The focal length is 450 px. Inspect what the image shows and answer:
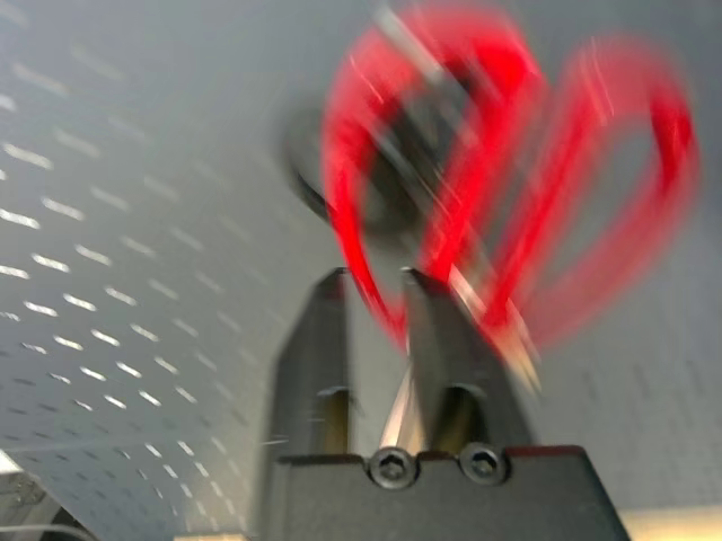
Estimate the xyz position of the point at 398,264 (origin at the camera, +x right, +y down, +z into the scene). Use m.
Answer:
(0.015, -0.004, 0.179)

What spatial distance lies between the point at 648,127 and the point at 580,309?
0.08 meters

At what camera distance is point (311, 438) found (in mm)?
74

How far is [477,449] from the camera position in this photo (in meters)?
0.07

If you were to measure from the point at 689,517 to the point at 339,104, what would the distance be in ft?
0.98

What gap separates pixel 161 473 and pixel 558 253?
271 millimetres

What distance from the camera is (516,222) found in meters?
0.17

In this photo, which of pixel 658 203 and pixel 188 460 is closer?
pixel 658 203

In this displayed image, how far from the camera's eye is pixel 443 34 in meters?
0.13

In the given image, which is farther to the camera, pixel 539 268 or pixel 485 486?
pixel 539 268

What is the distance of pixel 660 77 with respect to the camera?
0.14 meters

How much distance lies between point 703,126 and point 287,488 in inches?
6.46

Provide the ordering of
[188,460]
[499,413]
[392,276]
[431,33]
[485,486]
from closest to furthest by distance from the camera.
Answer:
[485,486], [499,413], [431,33], [392,276], [188,460]

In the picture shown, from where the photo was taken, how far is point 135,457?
27.6 cm

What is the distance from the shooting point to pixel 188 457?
0.27 meters

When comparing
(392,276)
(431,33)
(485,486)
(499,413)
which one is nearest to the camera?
(485,486)

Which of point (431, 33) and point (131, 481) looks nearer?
point (431, 33)

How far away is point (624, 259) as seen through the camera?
17.1cm

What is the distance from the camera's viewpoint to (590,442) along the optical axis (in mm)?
233

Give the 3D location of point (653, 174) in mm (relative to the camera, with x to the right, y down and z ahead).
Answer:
(101, -34, 152)

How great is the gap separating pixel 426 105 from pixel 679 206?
9.8 cm

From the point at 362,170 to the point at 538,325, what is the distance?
0.337 ft

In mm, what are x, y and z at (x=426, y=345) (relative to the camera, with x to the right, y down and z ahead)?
(15, 17, 102)
